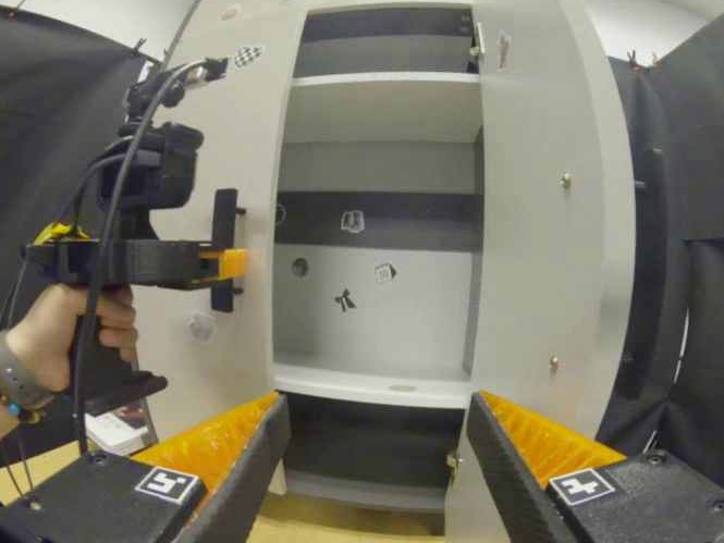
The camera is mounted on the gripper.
### Estimate the distance from the camera to the spot at [233, 87].
0.40 m

### Let me know the depth of the spot at [568, 429].
0.11 m

### hey which is further back, the spot at [407, 62] or the spot at [219, 479]
the spot at [407, 62]

### How much further away from here is the spot at [226, 324] than the spot at [573, 483]?
0.35 m

### Depth to the spot at [576, 411], please.
0.11 m

### Could you tell me how far apart the spot at [407, 62] and the spot at [233, 87] really are?
0.33 m

